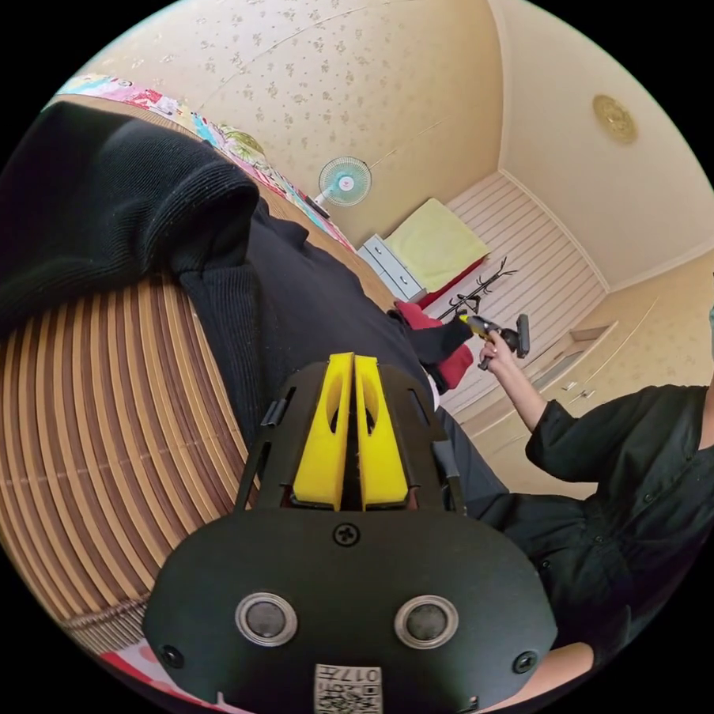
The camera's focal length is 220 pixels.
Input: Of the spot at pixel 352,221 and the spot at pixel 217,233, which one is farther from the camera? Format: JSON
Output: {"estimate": "spot at pixel 352,221"}
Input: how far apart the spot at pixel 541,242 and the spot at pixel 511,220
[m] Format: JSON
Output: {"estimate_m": 0.61}
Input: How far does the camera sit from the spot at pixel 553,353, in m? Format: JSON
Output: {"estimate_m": 2.67}
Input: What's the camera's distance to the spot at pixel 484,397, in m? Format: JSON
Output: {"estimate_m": 3.14}
